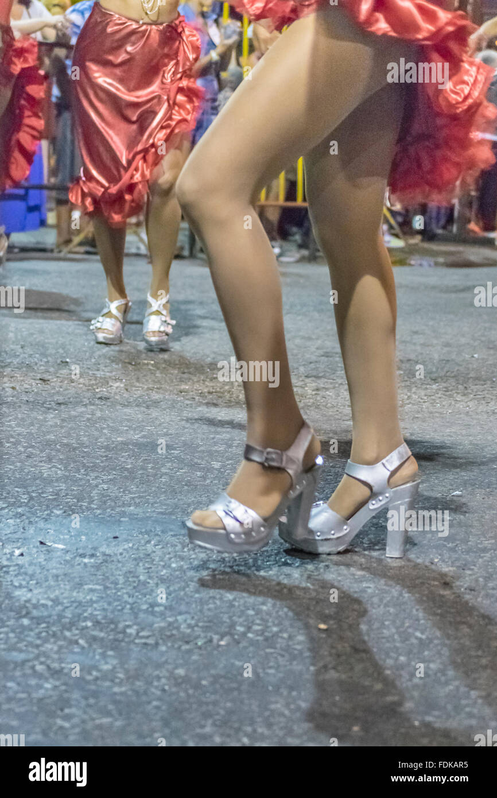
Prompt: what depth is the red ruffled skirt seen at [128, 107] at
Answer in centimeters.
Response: 436 centimeters.

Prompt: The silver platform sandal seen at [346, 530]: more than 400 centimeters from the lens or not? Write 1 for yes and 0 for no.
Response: 0

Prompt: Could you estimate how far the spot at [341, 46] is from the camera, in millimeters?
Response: 2131 millimeters.

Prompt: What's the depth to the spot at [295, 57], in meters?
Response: 2.13 meters.

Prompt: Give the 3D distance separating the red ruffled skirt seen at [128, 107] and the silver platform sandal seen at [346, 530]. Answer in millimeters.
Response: 2293 millimeters.

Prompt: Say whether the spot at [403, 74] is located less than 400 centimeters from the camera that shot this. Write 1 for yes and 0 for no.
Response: 1

